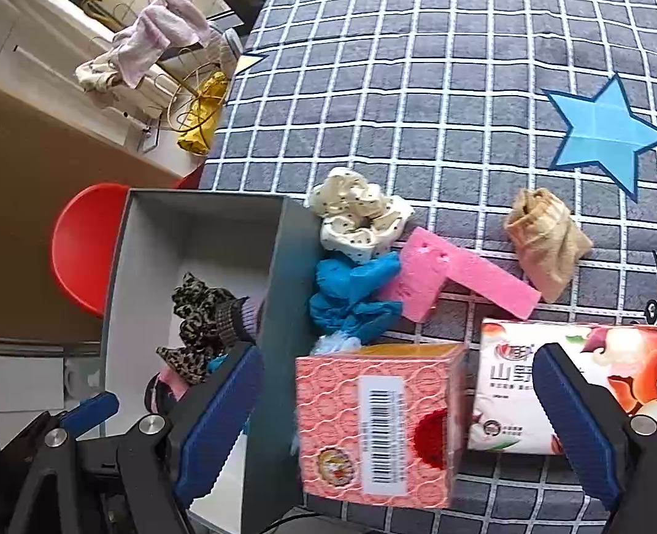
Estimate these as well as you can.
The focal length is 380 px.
Operator: The flowered tissue pack at (614, 366) nearer to the lens than the cream dotted scrunchie at (360, 216)?
Robot: Yes
Operator: Tell me how far into the scene the blue cloth at (351, 293) sits, measured from the camera. Use a full sentence.
Robot: The z-distance from the camera to the blue cloth at (351, 293) is 0.279 m.
Operator: Which is closer to where the photo was taken from, the white open box at (283, 290) or the pink tissue box at (381, 422)? Use a full sentence.
Robot: Comparing how far the white open box at (283, 290) and the pink tissue box at (381, 422) are from the camera, the nearer is the pink tissue box.
Operator: please estimate depth for the checked tablecloth at (455, 69)
Use a full sentence.
Robot: From the lens, the checked tablecloth at (455, 69) is about 0.323 m away.
Operator: Find the depth of the spot at pixel (650, 372). Use a full sentence.
Robot: The estimated depth of the spot at pixel (650, 372) from the camera is 0.174 m.
